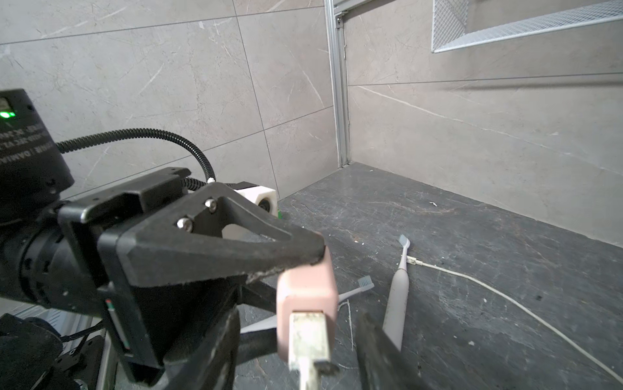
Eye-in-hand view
the white USB plug seen at (308, 334) fingertip range (inches) ... 0.5
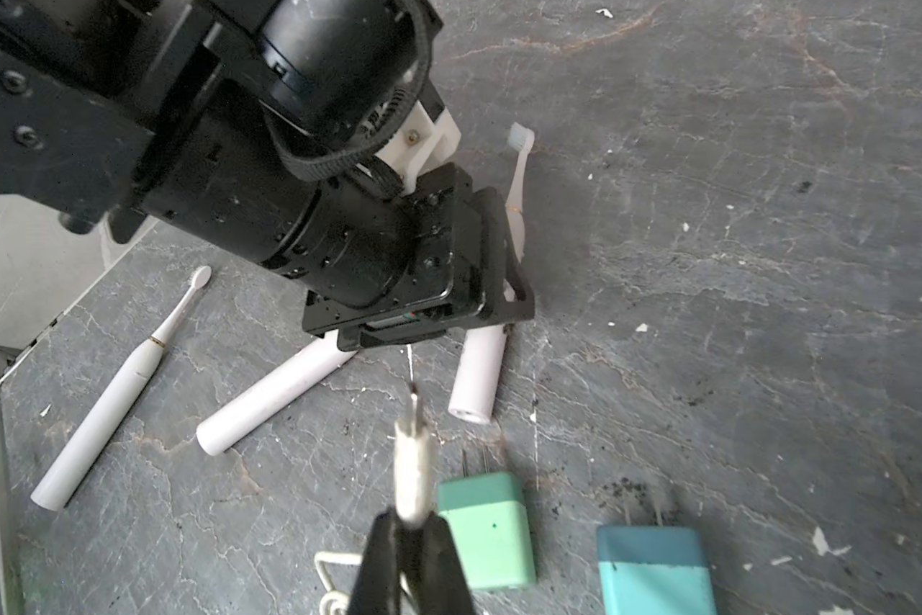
the green charger seen at (486, 528) fingertip range (inches) ... 6.1
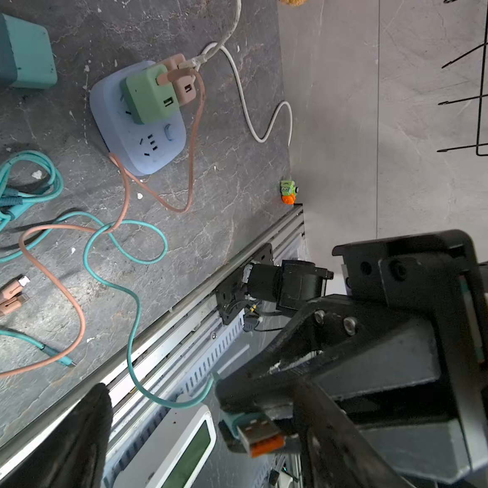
the green adapter seen at (151, 95) fingertip range (inches) ... 9.3
